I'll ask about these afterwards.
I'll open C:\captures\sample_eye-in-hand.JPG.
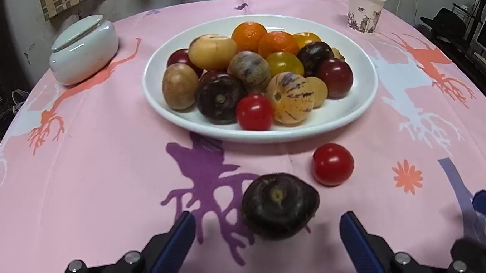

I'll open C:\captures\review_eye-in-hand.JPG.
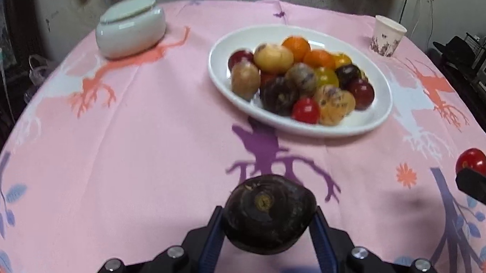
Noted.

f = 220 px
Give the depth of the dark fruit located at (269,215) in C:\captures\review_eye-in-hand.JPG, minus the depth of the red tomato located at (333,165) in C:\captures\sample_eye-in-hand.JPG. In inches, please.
-1.8 in
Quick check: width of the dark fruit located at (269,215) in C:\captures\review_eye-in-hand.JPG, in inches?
Approximately 1.7 in
